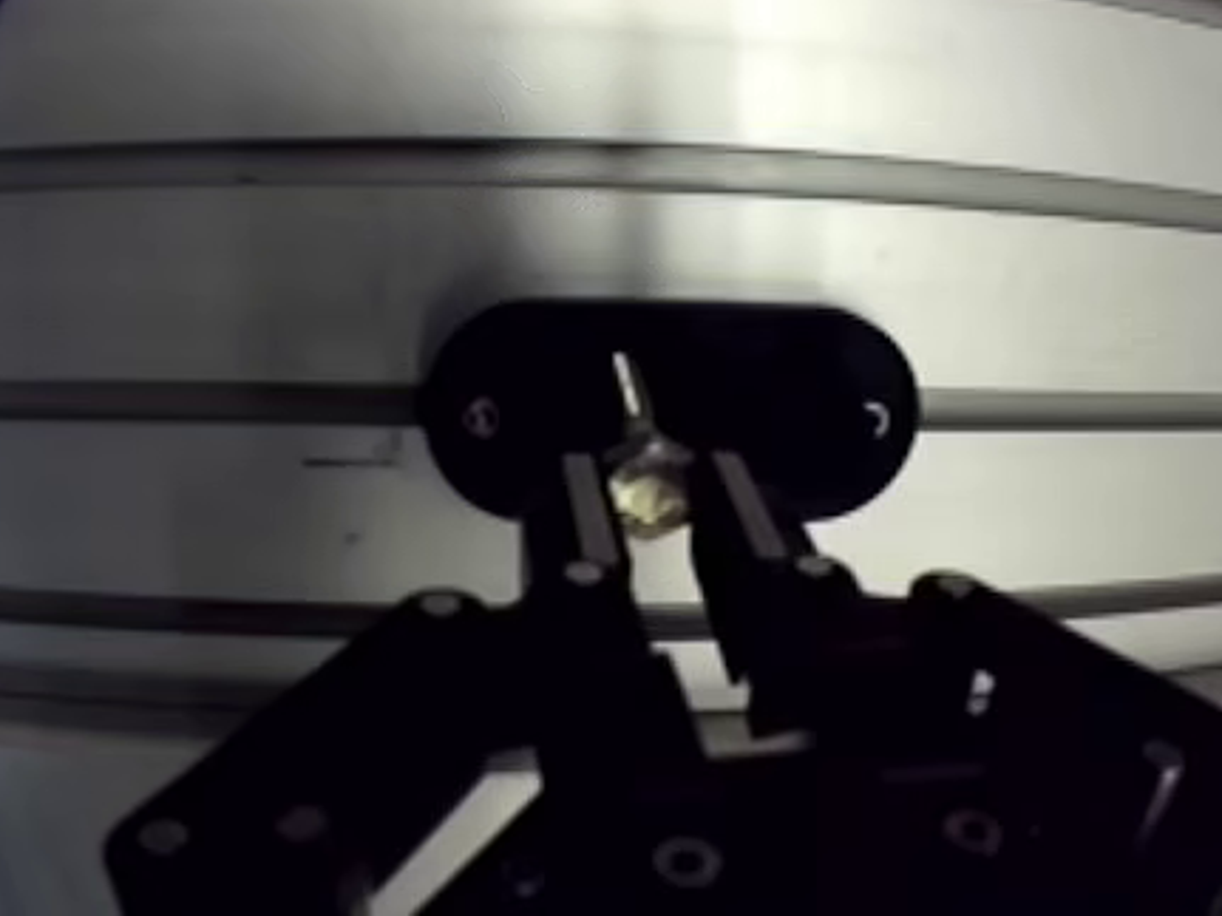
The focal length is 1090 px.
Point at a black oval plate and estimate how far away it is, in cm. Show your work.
Position in the image: (812, 395)
Opposite edges: (415, 407), (919, 412)
Apparent size = sqrt((919 - 415)^2 + (412 - 407)^2) = 504 px
Physical size: about 10.6 cm
Distance from the camera = focal length * physical size / apparent size = 1090 * 10.6 / 504 = 22.9 cm
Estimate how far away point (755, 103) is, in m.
0.209
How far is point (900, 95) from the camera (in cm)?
20.8
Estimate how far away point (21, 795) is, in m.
0.238
